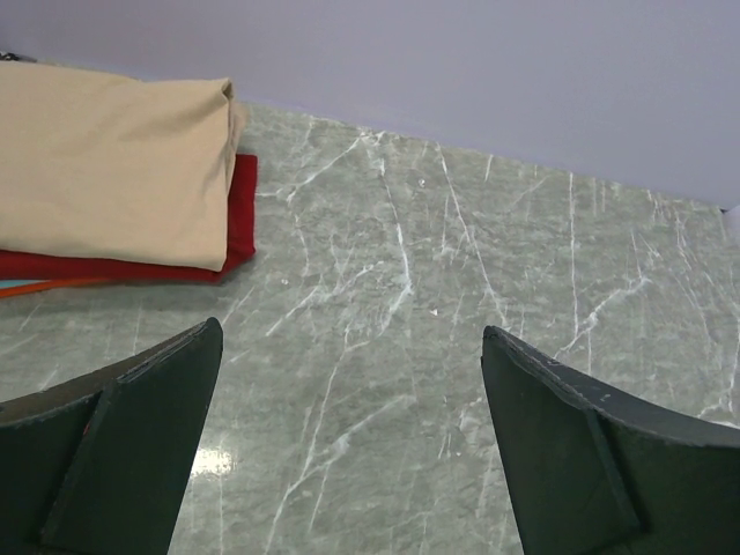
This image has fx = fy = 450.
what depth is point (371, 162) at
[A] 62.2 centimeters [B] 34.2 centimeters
A
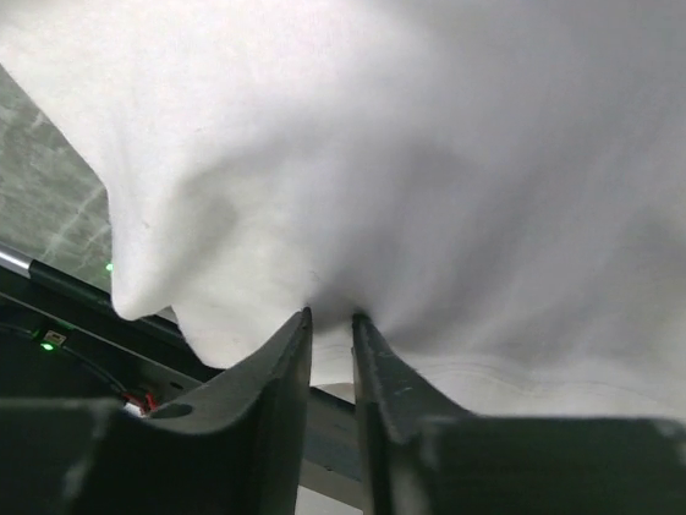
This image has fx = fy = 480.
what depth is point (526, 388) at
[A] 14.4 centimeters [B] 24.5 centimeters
A
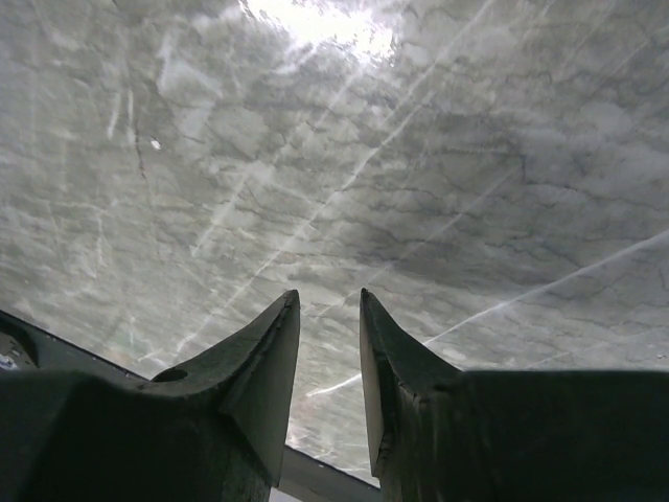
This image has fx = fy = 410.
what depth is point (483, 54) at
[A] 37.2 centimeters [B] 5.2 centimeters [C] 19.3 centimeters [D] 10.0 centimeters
D
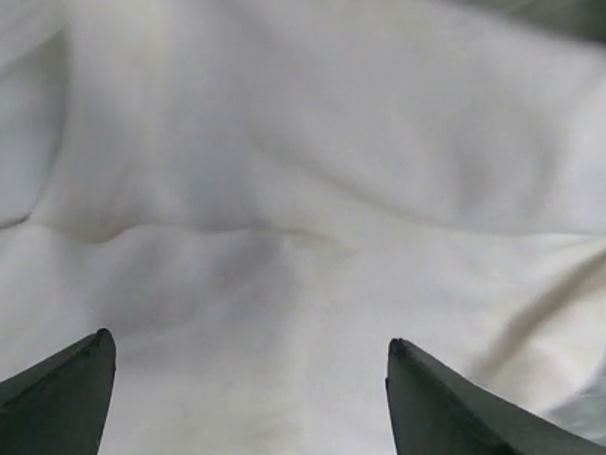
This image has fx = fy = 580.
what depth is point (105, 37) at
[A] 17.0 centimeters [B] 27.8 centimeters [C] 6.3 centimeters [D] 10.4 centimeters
A
